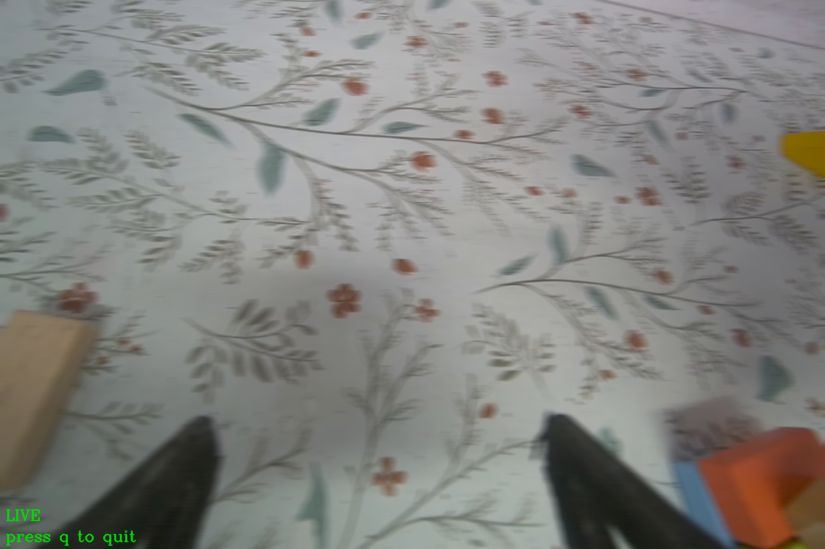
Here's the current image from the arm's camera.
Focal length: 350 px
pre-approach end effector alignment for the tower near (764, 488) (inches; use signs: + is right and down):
(6.7, 2.9)
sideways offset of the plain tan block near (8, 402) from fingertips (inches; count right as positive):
-5.7
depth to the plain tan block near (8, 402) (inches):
5.3
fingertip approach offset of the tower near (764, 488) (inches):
1.1
